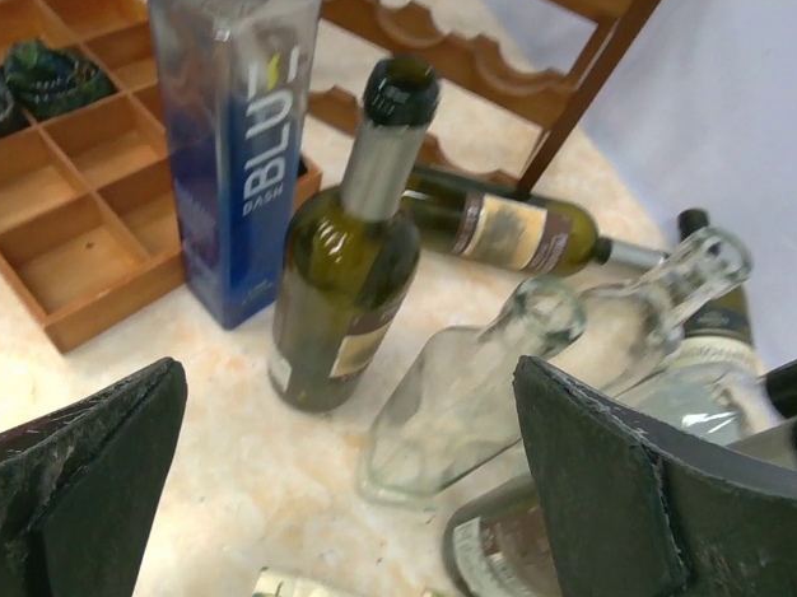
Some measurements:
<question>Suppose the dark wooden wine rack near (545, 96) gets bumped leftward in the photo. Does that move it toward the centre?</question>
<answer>yes</answer>
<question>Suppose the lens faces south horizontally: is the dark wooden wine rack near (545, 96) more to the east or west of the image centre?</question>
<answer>west</answer>
